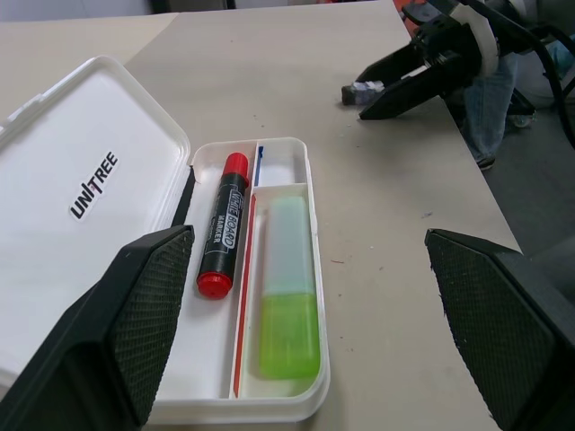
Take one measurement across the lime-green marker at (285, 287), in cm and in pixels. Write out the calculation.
Real size: about 2.5 cm
Endpoints: (263, 287), (314, 287)
Size in the image = 314 - 263 = 51 px
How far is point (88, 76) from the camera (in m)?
0.20
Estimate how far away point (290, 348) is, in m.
0.15
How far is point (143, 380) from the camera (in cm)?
6.9
